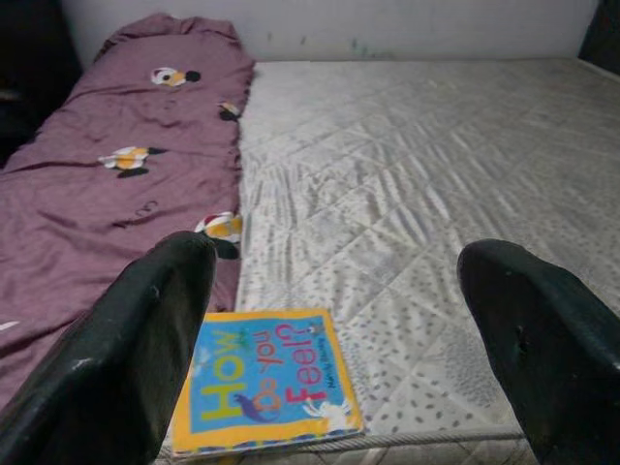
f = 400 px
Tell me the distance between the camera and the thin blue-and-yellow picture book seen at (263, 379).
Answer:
425 millimeters.
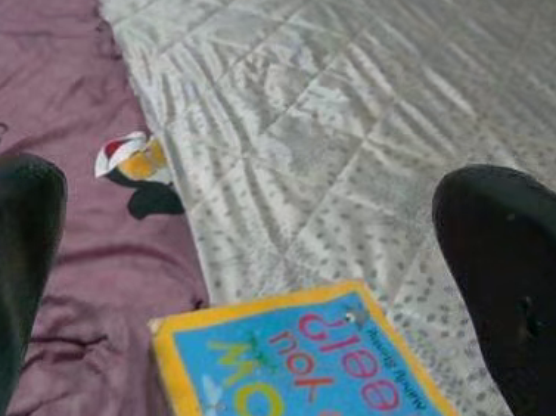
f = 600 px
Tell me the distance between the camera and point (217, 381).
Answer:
399 millimeters.
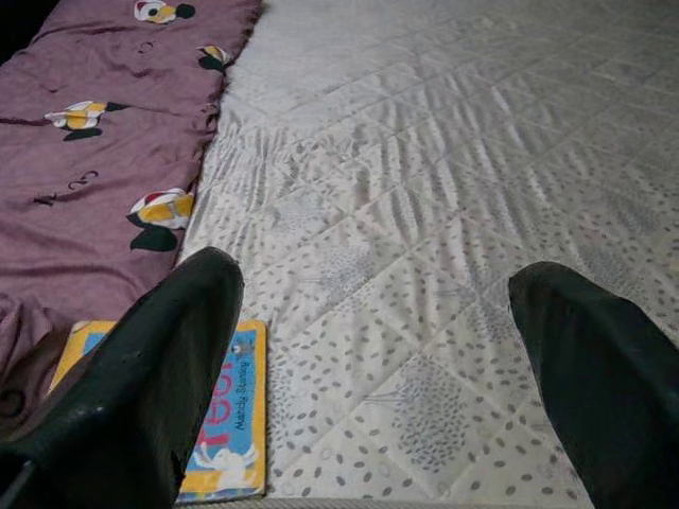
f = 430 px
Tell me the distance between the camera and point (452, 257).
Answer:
510 millimeters.
